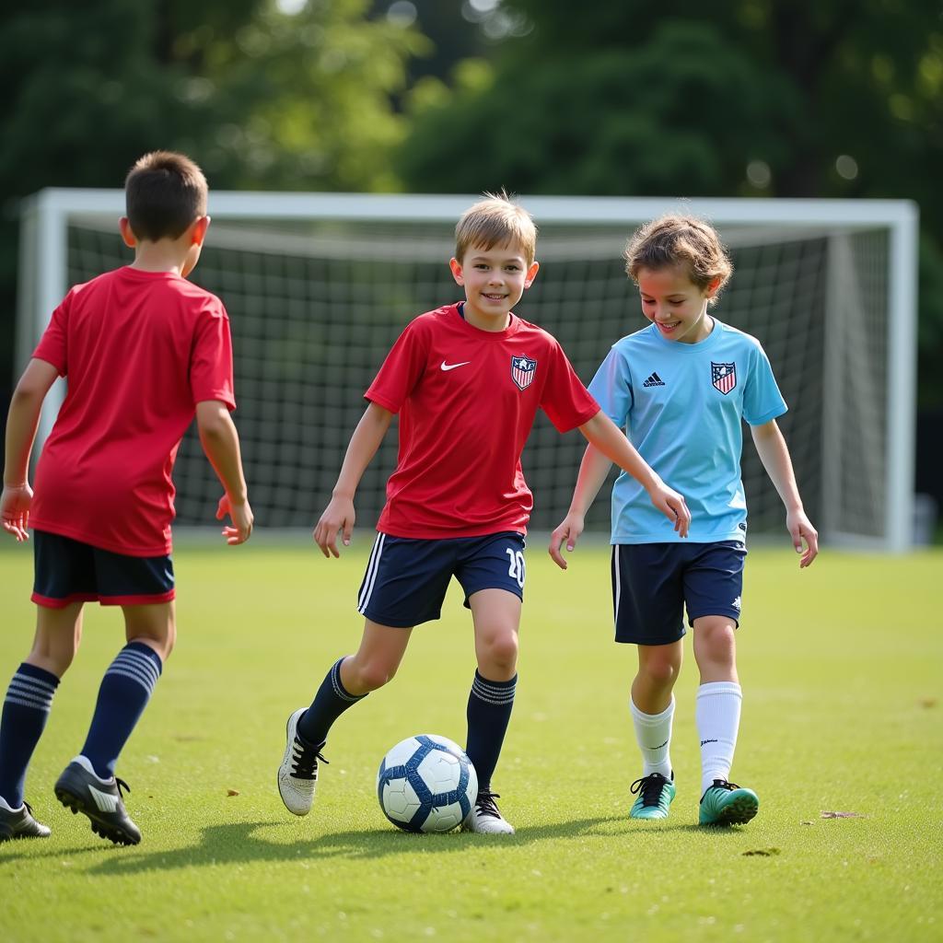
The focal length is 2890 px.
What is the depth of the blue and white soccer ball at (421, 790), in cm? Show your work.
Edges: (376, 784), (477, 784)
Actual span ~ 28.8 cm
Span in pixels = 477 - 376 = 101 px
Depth = focal length * actual span / span in pixels = 2890 * 28.8 / 101 = 824.1 cm
